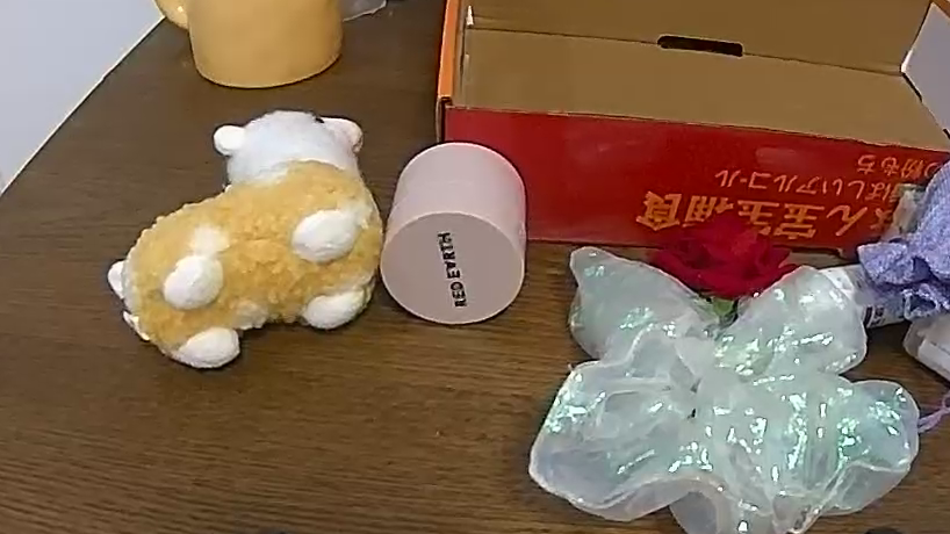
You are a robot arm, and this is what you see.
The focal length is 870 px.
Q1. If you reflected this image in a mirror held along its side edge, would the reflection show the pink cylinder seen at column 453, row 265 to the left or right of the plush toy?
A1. left

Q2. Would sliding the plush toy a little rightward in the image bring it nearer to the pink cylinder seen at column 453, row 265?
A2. yes

